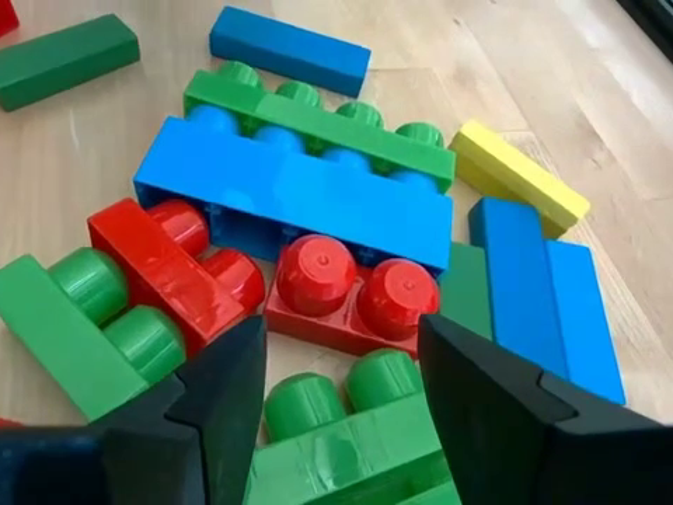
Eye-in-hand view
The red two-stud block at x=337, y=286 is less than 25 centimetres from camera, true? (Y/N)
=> Y
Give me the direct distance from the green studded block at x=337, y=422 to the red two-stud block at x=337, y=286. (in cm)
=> Approx. 4.5 centimetres
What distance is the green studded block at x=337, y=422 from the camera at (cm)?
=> Approx. 14.2 centimetres
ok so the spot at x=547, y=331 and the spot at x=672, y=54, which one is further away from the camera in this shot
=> The spot at x=672, y=54
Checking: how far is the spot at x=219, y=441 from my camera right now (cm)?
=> Approx. 6.8 centimetres
